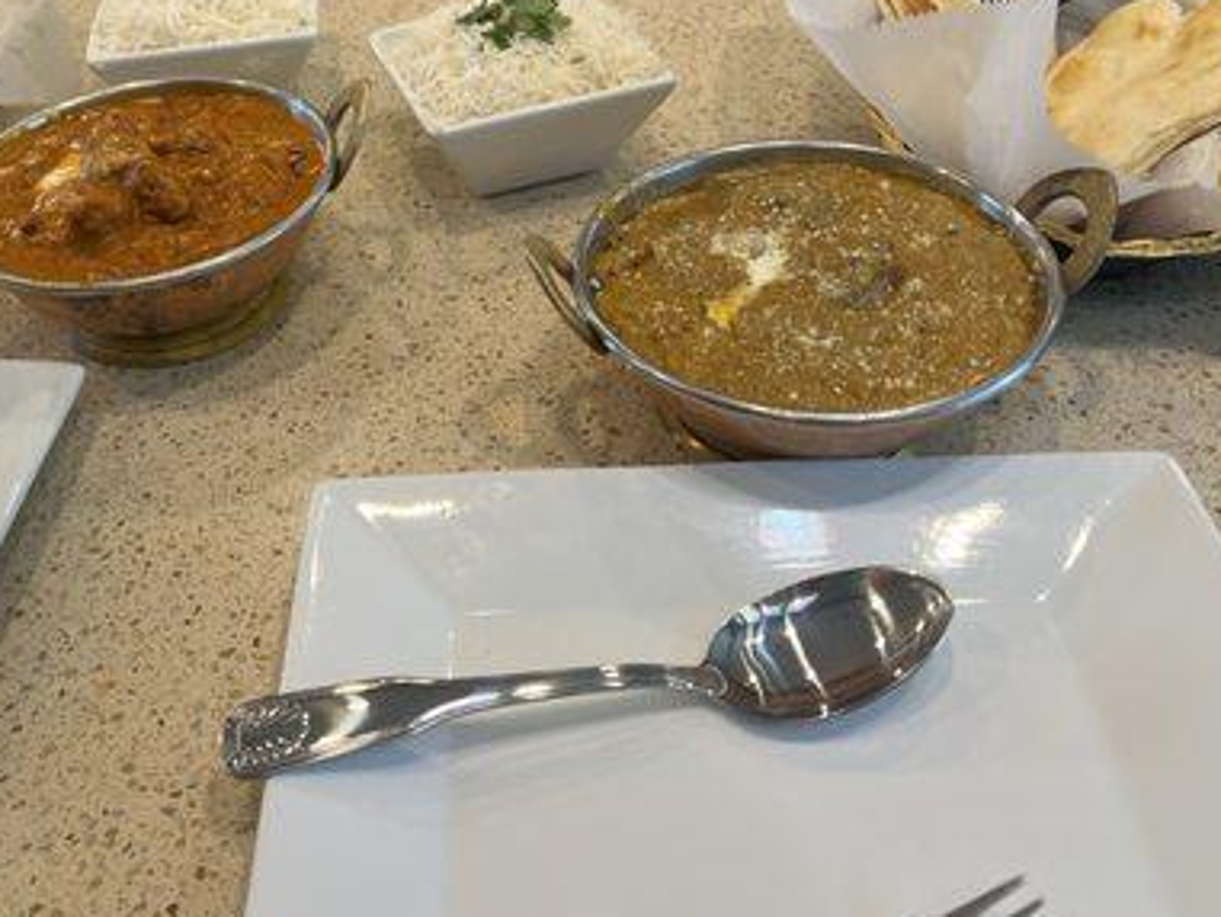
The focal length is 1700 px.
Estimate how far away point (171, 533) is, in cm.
56.4
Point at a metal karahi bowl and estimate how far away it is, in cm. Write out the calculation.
Location: (822, 424)
Edges: (572, 328), (1097, 264)
Apparent size = sqrt((1097 - 572)^2 + (328 - 264)^2) = 529 px
True size: about 16.3 cm
Depth = focal length * true size / apparent size = 1700 * 16.3 / 529 = 52.4 cm
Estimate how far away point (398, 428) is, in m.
0.594
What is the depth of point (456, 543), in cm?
51.9
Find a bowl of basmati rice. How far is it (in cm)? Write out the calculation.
Location: (523, 84)
Edges: (386, 72), (674, 88)
Apparent size = sqrt((674 - 386)^2 + (88 - 72)^2) = 288 px
True size: about 11.3 cm
Depth = focal length * true size / apparent size = 1700 * 11.3 / 288 = 66.7 cm
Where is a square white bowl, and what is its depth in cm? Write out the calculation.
Location: (533, 129)
Edges: (418, 123), (636, 129)
Apparent size = sqrt((636 - 418)^2 + (129 - 123)^2) = 218 px
True size: about 8.5 cm
Depth = focal length * true size / apparent size = 1700 * 8.5 / 218 = 66.3 cm
